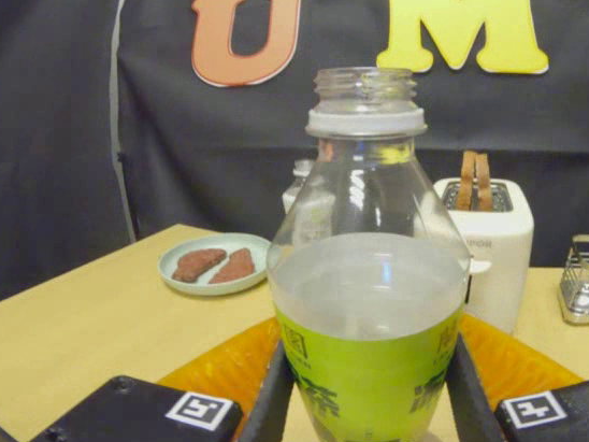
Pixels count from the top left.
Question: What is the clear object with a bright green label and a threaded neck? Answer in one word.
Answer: Bottle

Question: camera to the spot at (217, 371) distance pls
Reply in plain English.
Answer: In this image, the depth of the spot at (217, 371) is roughly 4.3 inches.

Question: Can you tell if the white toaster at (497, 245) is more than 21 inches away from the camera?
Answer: No

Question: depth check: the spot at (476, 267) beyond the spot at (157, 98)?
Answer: No

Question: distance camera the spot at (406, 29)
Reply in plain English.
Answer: From the viewpoint of this photo, the spot at (406, 29) is 20.2 inches away.

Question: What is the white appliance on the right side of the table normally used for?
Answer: Toasting bread

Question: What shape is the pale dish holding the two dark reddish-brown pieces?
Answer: The dish is round.

